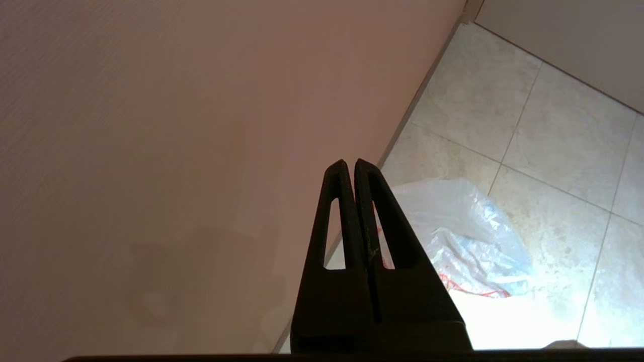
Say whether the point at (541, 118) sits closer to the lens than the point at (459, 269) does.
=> no
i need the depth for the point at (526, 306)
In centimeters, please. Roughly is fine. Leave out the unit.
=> 80
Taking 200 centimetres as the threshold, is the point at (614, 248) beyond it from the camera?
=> no
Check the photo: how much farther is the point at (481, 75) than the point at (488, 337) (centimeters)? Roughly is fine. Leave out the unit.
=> 28
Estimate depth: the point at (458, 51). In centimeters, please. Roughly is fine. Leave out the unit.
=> 110
